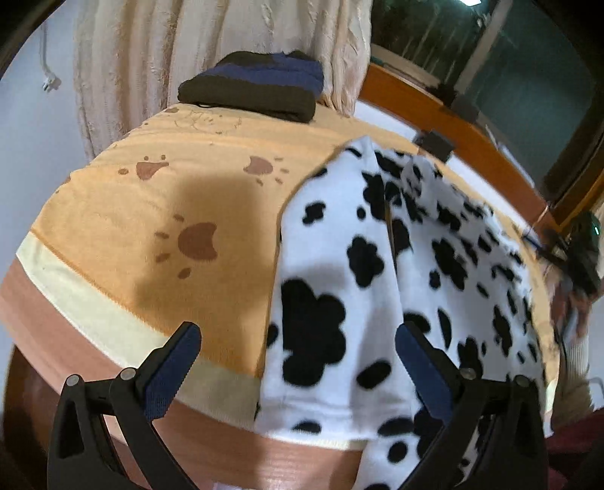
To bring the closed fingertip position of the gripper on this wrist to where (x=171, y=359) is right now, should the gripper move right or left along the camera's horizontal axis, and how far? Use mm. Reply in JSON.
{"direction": "left", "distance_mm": 49}

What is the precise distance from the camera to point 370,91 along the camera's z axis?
1.488ft

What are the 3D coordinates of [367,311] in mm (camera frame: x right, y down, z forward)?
(61, 48, 190)

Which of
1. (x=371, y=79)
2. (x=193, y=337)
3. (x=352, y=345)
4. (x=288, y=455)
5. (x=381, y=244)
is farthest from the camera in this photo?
(x=371, y=79)

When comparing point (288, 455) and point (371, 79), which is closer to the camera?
point (288, 455)

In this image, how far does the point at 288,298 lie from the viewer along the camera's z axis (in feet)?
0.580

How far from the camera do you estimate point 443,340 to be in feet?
0.614

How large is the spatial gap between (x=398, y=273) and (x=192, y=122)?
14.25 inches

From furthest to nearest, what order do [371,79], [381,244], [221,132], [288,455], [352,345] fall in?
[371,79]
[221,132]
[381,244]
[352,345]
[288,455]

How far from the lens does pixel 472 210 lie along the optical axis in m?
0.394

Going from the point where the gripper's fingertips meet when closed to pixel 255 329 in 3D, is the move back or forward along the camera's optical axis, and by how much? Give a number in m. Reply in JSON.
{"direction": "forward", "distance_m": 0.038}

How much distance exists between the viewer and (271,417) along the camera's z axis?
11.9cm

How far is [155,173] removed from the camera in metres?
0.224

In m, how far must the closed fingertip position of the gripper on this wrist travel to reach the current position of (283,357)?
0.040

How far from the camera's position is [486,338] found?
0.214 metres

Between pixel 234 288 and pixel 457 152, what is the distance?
0.676 meters

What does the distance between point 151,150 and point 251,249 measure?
20.5 cm

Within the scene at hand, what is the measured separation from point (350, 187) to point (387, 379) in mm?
203

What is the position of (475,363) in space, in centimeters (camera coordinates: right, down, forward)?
(20.9, 12.5, 18.8)

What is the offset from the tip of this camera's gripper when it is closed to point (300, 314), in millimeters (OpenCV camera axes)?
(4, 10, 41)

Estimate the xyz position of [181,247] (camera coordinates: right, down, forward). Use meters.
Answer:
(-0.100, -0.007, 0.187)

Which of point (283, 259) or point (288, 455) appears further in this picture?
point (283, 259)

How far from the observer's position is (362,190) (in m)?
0.262

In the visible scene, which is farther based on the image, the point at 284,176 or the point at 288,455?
the point at 284,176

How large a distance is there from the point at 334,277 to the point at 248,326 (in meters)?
0.083

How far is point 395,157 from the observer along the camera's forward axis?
1.306 feet

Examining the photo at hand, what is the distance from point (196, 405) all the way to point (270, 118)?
0.421 meters
